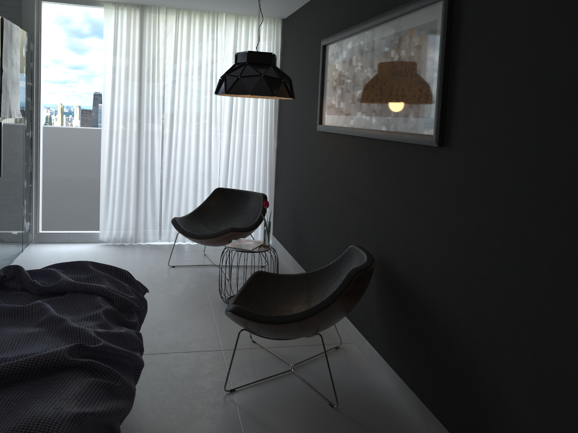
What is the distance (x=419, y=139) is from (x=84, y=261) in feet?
5.85

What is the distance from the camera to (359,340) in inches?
135

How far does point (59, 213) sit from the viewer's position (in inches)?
220

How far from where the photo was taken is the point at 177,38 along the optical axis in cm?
533

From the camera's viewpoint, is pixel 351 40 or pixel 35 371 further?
pixel 351 40

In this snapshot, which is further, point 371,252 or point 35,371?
point 371,252

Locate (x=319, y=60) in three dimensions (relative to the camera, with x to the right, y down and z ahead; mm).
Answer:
(250, -1298, 4306)

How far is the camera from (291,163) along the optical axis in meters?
5.20

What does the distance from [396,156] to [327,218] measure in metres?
1.28

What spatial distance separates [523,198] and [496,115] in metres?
0.35

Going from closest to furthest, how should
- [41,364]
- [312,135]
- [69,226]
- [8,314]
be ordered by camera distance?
[41,364]
[8,314]
[312,135]
[69,226]

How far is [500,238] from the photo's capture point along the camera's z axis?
2027 millimetres

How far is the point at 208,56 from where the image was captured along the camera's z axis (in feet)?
18.0

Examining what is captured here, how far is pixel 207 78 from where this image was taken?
555 cm

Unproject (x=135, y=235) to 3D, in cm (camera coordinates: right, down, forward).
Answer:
(-162, 20, 565)

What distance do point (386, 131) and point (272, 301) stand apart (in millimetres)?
1219

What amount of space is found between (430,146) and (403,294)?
81cm

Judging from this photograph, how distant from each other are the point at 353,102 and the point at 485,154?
1547mm

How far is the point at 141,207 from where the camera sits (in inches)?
223

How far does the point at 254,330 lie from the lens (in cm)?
279

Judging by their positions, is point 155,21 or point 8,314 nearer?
point 8,314

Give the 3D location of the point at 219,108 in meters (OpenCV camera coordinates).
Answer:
(-0.74, -1.16, 5.62)

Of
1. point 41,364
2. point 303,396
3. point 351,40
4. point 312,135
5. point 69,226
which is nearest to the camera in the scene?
point 41,364
